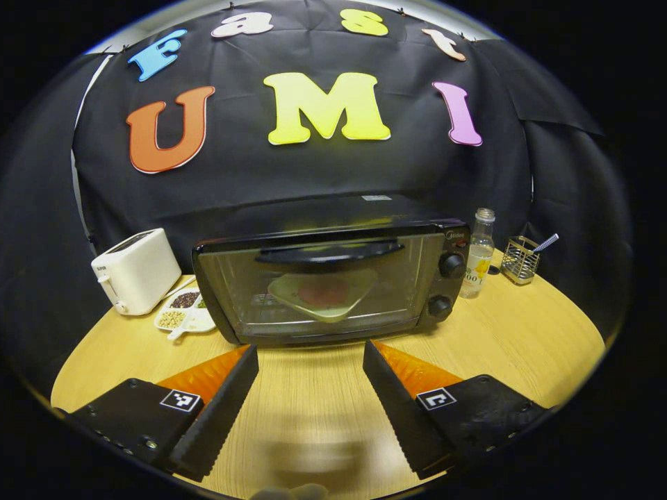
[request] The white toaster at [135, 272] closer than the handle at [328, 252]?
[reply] nope
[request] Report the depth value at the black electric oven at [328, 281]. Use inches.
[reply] 9.0in
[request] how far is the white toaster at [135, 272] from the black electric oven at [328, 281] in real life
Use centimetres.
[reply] 34.5cm
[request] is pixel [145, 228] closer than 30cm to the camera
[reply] nope
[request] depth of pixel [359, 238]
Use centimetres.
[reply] 21.2cm
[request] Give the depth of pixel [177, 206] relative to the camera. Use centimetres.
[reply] 44.2cm
